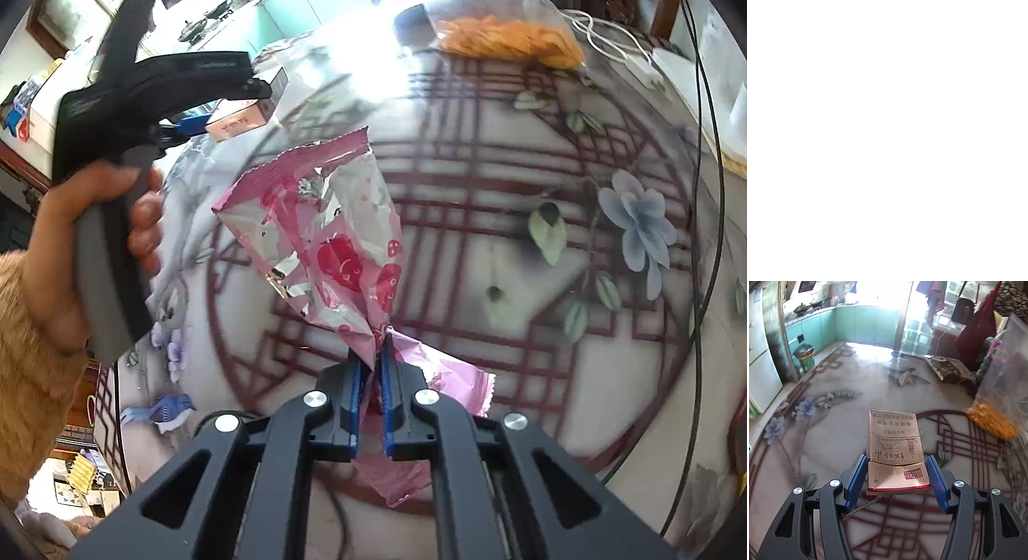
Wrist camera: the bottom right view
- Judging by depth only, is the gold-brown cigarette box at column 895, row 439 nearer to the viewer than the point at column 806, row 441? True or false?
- true
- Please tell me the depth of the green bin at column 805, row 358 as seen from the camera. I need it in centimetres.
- approx. 133.0 centimetres
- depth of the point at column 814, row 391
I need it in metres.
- approx. 0.264 metres
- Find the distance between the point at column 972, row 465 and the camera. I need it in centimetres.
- approx. 19.7 centimetres
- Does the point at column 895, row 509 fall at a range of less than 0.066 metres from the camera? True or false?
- false
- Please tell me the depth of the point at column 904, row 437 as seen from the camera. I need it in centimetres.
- approx. 13.2 centimetres
